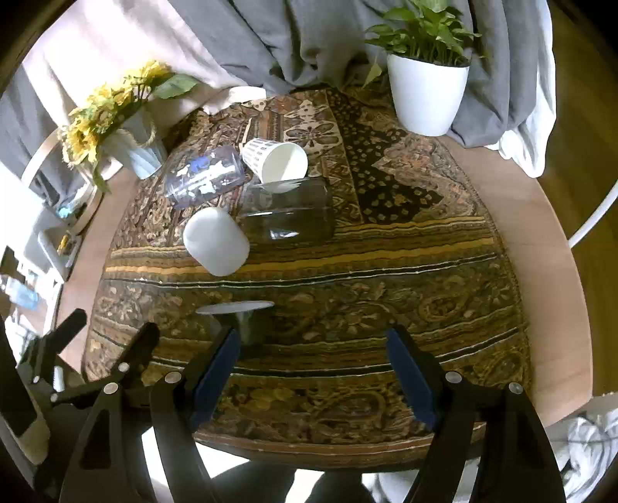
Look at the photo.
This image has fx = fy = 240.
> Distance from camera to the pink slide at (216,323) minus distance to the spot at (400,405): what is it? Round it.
no pink slide in this image
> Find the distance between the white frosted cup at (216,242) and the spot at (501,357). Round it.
13 inches
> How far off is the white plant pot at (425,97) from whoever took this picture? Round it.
11 inches
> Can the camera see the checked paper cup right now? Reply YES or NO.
YES
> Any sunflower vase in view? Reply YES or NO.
YES
